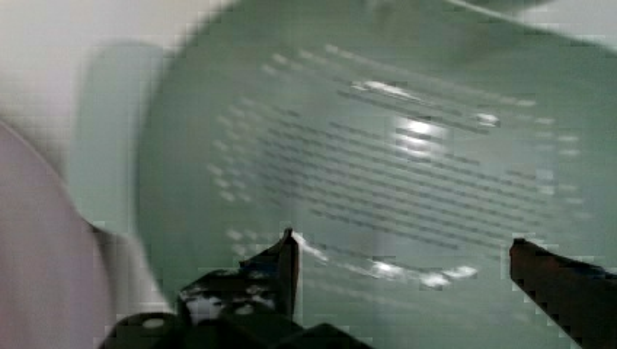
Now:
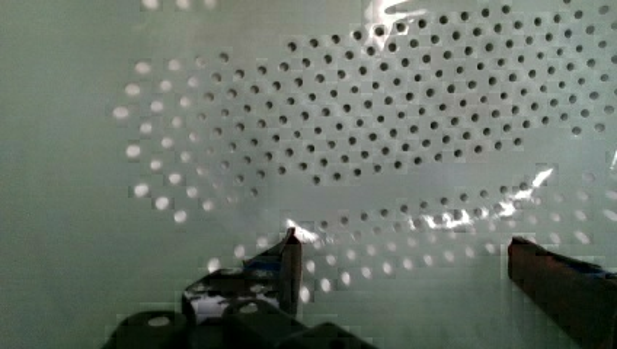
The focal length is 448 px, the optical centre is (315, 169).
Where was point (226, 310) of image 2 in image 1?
on the gripper
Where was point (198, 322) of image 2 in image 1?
on the gripper
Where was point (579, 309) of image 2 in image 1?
on the gripper
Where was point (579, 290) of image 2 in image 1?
on the gripper
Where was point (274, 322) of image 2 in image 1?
on the gripper
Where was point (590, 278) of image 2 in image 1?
on the gripper
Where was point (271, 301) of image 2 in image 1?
on the gripper
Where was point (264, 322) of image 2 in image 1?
on the gripper
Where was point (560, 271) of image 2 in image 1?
on the gripper
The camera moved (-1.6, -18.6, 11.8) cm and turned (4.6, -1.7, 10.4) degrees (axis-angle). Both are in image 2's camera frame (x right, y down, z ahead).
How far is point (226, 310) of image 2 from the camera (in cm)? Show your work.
Same point in image 1: it moves with the camera, so can't triangulate
Depth by eye ≈ 10.5 cm
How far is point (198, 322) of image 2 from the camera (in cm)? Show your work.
Same point in image 1: it moves with the camera, so can't triangulate
Depth by eye ≈ 10.4 cm
